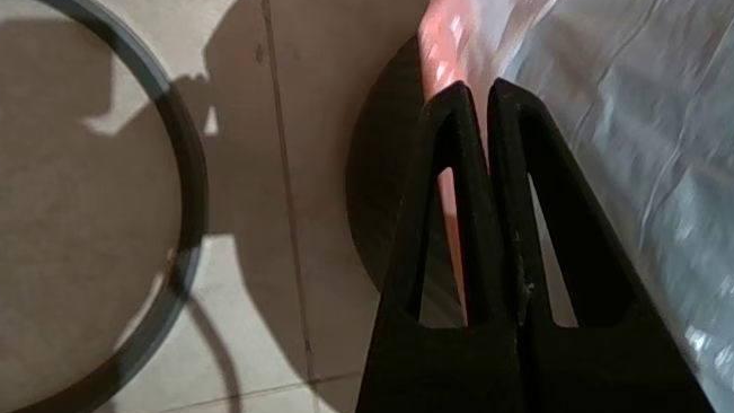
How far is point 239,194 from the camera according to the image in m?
0.417

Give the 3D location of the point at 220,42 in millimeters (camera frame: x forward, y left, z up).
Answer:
(404, 80, 91)

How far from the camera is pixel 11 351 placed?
15.93 inches

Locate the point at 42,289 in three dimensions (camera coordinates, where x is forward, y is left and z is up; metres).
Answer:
(0.403, 0.170, -0.042)

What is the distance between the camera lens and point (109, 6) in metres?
0.390

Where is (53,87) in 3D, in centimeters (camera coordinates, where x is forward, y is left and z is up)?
(39.0, 16.3, 6.3)

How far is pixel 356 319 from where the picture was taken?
1.442 ft

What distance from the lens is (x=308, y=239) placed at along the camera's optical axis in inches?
16.83

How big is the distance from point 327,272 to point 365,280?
23 mm

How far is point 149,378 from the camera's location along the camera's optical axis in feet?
1.384

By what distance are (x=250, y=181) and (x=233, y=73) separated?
0.197ft

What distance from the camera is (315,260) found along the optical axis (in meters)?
0.430

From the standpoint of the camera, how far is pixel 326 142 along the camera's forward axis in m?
0.423

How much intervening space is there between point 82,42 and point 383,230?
192 mm

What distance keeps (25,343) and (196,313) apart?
0.286 feet

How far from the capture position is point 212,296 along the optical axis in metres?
0.422

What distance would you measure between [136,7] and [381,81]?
0.456ft

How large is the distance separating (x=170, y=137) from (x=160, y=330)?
0.348 ft
